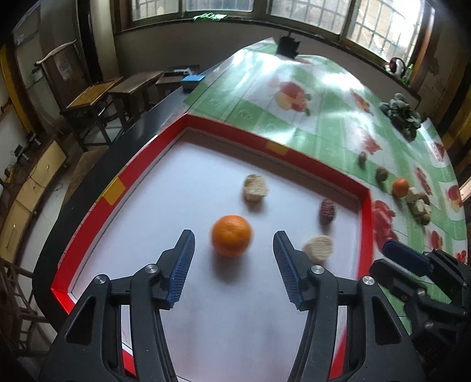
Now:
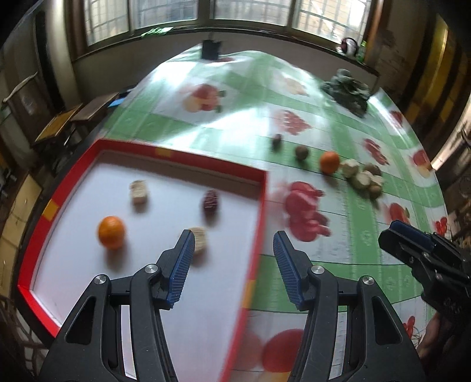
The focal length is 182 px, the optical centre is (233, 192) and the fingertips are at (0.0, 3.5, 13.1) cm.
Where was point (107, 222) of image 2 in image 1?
[232, 223]
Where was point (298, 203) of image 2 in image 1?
[380, 221]
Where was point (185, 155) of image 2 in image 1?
[302, 157]
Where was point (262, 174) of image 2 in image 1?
[366, 191]
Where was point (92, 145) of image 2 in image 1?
[177, 121]
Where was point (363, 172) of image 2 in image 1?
[420, 200]
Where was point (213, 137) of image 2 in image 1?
[309, 142]
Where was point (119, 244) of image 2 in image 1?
[244, 251]
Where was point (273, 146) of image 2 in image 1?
[359, 162]
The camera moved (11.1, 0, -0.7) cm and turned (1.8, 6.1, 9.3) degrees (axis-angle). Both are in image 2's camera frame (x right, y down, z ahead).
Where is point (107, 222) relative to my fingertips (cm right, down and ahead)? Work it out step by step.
Match in image 1: (232, 223)
Lens distortion: too large to triangulate
Depth by eye ≈ 14.4 cm
Right of the camera ≈ -12.2 cm
Down from the camera ≈ 2.9 cm
From the fingertips = (right, down, depth) − fingertips = (-12.2, 2.9, 14.4) − (0.0, 3.5, 13.1) = (-12.2, -0.6, 1.3) cm
Between the fingers? no
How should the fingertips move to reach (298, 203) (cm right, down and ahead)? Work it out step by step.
Match in image 1: (380, 221)
Lens distortion: too large to triangulate
Depth by eye ≈ 22.3 cm
Right of the camera ≈ 8.3 cm
Down from the camera ≈ 1.4 cm
From the fingertips = (right, down, depth) − fingertips = (8.3, 1.4, 22.3) − (0.0, 3.5, 13.1) = (8.3, -2.1, 9.2) cm
Between the fingers? no
